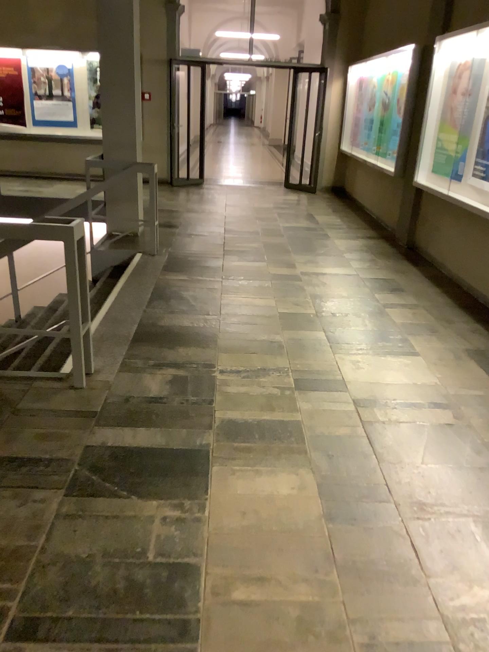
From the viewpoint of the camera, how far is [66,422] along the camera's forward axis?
264 centimetres

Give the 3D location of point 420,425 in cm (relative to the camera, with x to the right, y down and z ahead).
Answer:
(92, 55, 280)

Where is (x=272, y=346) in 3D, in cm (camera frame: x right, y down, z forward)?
(19, 18, 361)

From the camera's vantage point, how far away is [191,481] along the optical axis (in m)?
2.29

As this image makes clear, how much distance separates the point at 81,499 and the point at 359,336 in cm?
233

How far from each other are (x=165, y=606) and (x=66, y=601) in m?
0.31

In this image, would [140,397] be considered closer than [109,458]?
No

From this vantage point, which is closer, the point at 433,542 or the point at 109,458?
the point at 433,542

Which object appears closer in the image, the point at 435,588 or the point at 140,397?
the point at 435,588

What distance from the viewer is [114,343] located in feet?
11.5

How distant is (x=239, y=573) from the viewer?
6.04ft

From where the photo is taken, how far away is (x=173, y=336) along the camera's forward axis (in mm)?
3695

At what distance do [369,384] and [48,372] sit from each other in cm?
211

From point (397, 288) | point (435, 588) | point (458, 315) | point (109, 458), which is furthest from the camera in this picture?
point (397, 288)

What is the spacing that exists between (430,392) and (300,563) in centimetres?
159

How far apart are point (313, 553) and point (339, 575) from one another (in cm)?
12

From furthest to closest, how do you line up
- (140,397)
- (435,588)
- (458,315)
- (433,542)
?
(458,315) → (140,397) → (433,542) → (435,588)

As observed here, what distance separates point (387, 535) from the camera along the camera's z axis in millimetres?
2043

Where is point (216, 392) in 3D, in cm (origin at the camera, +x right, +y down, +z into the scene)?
(-15, 41, 300)

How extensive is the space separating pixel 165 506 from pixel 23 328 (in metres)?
2.98

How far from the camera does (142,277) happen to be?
4.87 metres

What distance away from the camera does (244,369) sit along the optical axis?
3279 mm

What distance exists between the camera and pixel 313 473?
93.3 inches
